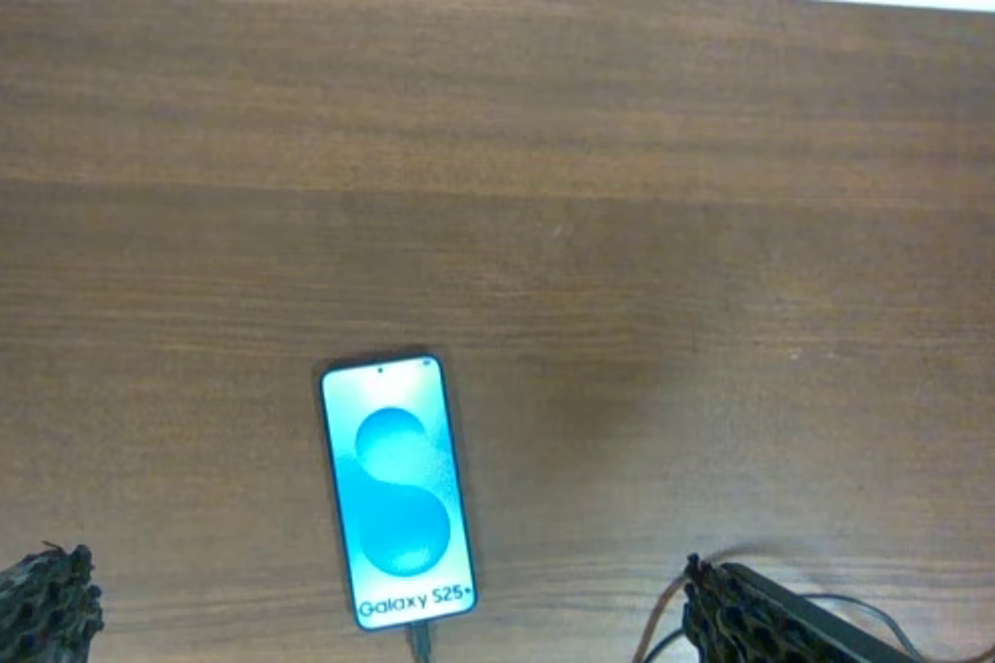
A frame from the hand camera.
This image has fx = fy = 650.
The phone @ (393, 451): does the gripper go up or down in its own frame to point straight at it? down
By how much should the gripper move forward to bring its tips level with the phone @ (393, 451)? 25.9 centimetres
